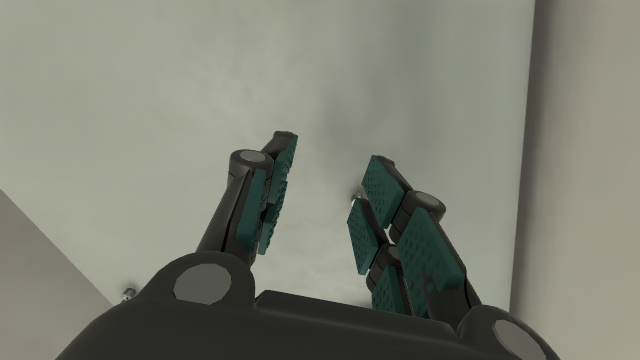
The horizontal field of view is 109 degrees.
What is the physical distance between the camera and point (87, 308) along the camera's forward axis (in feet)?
3.746

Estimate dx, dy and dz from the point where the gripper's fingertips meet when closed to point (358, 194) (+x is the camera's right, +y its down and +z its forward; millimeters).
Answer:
(37, 6, 108)

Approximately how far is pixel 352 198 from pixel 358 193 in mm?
18

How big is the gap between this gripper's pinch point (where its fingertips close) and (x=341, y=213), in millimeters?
144

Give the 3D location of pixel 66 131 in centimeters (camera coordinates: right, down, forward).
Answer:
(-25.4, -4.9, 23.0)

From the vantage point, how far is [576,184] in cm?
20.6

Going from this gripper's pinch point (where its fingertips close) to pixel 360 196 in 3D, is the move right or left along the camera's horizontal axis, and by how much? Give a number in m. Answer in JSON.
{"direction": "right", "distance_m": 0.039}

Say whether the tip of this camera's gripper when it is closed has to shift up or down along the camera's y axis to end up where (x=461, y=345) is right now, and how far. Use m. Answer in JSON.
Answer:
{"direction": "down", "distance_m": 0.020}

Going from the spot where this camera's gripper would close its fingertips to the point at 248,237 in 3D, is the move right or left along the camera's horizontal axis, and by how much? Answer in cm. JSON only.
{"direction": "left", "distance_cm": 1.9}

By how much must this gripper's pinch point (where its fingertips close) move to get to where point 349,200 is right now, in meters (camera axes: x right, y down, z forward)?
(0.031, 0.015, 0.132)

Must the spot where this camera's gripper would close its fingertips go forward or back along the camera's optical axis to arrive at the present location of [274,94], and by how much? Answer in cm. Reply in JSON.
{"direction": "forward", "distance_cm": 8.5}

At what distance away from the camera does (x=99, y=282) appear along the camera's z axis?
0.318m

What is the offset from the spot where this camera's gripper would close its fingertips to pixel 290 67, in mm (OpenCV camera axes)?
(-29, -109, 76)

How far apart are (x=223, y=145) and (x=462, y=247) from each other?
1.005ft

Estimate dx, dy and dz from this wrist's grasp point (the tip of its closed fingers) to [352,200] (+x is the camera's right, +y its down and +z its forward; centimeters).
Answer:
(3.3, 1.4, 12.2)

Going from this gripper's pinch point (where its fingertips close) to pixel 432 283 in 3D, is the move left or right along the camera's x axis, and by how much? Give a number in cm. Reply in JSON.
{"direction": "right", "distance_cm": 2.8}

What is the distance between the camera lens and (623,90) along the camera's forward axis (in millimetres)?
156

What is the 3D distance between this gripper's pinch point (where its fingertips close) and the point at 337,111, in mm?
119

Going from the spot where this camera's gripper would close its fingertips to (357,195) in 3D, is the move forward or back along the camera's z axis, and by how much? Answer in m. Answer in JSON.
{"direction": "forward", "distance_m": 0.108}
